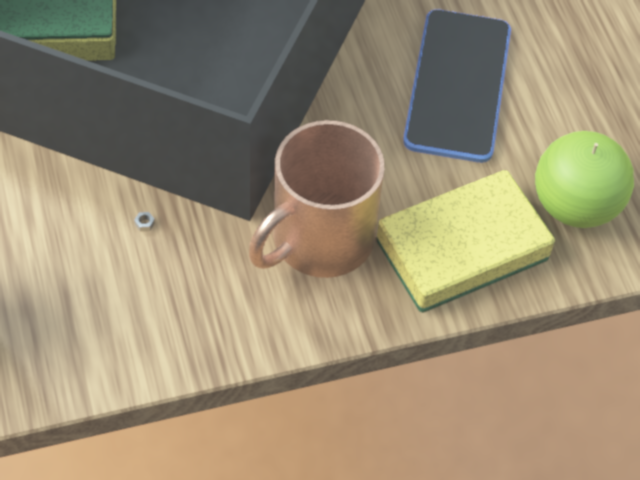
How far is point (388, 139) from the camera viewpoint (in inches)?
44.43

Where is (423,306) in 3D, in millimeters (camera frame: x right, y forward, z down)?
(74, 1035, 48)

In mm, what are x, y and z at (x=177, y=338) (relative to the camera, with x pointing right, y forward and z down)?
(-101, 1024, 70)

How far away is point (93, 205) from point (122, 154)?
0.147 feet

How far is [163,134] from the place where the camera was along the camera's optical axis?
40.64 inches

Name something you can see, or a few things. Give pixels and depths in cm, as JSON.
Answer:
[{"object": "phone", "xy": [458, 86], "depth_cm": 115.0}, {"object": "mug", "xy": [324, 179], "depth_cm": 107.8}]

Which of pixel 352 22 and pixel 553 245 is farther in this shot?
pixel 352 22

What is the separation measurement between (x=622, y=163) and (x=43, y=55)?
1.384 feet

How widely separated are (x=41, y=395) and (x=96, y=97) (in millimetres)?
214

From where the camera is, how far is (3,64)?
3.412ft

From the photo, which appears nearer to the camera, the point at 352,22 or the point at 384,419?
the point at 352,22

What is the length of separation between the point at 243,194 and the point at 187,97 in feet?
0.320

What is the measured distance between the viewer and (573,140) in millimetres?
1056

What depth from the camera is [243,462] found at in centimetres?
199.9

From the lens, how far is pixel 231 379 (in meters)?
1.008

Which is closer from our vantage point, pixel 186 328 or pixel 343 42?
pixel 186 328

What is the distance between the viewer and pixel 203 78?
3.774 feet

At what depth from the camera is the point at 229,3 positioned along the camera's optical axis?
3.920 ft
